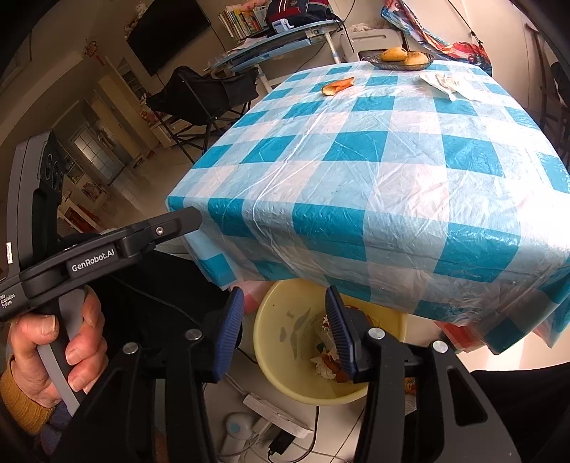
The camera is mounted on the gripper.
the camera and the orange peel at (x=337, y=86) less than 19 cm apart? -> No
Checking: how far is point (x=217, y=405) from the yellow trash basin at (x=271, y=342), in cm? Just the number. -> 33.9
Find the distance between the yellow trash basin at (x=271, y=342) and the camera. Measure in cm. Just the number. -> 31.7
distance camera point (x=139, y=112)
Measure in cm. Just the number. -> 231.4
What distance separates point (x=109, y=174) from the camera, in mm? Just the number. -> 3298
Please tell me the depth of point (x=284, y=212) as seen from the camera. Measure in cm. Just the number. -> 16.7
